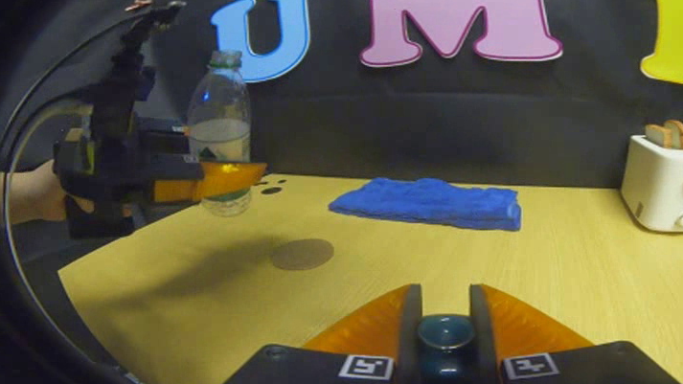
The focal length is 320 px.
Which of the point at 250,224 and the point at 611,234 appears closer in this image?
the point at 611,234

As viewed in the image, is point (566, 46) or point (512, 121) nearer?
point (566, 46)

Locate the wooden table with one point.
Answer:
[595,276]

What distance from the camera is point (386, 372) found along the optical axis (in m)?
0.07

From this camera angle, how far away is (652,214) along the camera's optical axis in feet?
0.97

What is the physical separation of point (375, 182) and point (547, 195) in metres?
0.38

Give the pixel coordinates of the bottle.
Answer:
(219, 132)

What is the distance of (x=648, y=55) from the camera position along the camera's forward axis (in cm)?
29.7

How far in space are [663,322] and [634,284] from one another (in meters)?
0.08

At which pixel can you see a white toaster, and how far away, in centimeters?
(671,185), 25.2 centimeters

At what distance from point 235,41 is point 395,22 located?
1.416 ft

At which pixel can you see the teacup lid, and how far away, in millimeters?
[444, 338], 96 millimeters

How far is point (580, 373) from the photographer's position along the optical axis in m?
0.05

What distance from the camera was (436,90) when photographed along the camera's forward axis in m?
0.56

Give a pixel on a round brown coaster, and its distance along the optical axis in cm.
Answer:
(302, 254), 48.4 cm

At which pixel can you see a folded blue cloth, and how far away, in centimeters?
[427, 202], 54.9 centimeters

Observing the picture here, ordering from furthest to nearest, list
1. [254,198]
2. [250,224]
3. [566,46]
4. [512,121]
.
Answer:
[254,198] > [250,224] > [512,121] > [566,46]

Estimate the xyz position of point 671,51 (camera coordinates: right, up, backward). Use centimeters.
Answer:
(59.1, 31.8, -25.6)

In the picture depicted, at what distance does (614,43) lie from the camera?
33.1 centimetres

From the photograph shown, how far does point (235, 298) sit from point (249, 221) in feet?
0.87

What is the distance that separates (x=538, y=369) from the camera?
5.5cm

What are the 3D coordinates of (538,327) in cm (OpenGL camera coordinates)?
(6.4, -5.7, -8.2)

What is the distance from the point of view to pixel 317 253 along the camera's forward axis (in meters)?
0.48
